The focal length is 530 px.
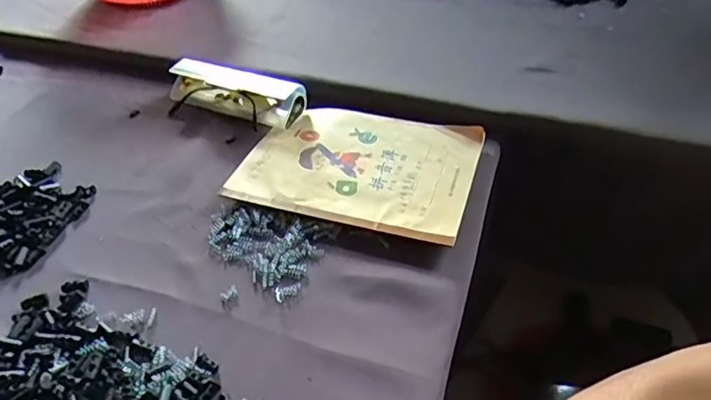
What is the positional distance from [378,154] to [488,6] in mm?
312

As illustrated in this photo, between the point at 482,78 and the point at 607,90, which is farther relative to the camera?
the point at 607,90

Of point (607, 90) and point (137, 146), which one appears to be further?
point (607, 90)

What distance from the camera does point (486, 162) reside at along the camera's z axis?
50.1cm

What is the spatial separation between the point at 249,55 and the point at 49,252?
317 mm

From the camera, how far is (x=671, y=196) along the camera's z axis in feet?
1.768

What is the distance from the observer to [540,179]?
581 mm

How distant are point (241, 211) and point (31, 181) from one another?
0.212 metres

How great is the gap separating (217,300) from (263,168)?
0.449 feet

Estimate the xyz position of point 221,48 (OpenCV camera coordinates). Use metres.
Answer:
(-0.164, -0.187, 0.658)

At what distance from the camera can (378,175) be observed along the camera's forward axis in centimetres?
47.9

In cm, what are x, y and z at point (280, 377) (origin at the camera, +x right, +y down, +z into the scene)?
(-5.1, 11.9, 36.0)

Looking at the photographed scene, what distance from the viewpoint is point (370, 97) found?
1.854 ft

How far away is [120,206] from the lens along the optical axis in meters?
0.485

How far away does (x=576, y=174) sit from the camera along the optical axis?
0.550 metres

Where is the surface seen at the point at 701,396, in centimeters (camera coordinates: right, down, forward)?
(19.1, 10.8, 29.5)

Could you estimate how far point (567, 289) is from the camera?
74.3 cm

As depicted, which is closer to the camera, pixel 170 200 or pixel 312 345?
pixel 312 345

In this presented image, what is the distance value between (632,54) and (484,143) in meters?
0.325

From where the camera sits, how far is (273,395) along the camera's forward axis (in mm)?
351

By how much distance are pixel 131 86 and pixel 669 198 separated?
60.2 centimetres

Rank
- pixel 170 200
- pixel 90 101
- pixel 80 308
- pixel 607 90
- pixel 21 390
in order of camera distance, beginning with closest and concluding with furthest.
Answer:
pixel 21 390 < pixel 80 308 < pixel 170 200 < pixel 90 101 < pixel 607 90

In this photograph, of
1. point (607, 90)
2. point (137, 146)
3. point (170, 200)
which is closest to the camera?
point (170, 200)
